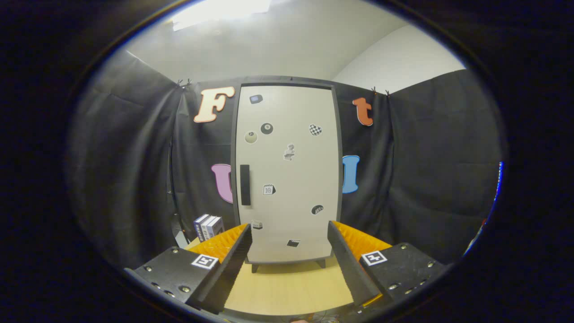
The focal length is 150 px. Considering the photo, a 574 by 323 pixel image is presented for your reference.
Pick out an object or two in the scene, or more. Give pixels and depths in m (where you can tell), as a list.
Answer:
- small box [208, 226]
- dark handle [245, 185]: 0.380 m
- cabinet [287, 172]
- wooden table [287, 287]

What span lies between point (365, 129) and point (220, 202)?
113.1 cm

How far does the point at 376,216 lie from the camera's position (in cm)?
96.4

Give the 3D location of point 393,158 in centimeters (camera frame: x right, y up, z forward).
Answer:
(80.8, 8.4, 96.0)

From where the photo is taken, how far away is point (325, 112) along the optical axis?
0.43 m

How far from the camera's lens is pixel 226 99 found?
77.3 cm

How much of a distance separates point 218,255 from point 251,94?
1.537 feet

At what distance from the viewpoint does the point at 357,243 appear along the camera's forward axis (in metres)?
0.09

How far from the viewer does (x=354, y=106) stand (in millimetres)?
915

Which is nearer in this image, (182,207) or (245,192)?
(245,192)

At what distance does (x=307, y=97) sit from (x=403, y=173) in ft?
3.17

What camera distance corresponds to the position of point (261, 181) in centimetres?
39.3

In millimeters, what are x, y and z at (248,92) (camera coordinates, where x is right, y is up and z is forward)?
(-134, 274, 396)

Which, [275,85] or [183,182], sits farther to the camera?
[183,182]

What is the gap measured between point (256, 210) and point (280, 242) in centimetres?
14.2

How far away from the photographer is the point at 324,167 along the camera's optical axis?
420 millimetres

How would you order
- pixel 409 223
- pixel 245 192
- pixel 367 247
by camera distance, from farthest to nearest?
pixel 409 223, pixel 245 192, pixel 367 247

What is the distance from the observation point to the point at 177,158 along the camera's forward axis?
2.398 ft
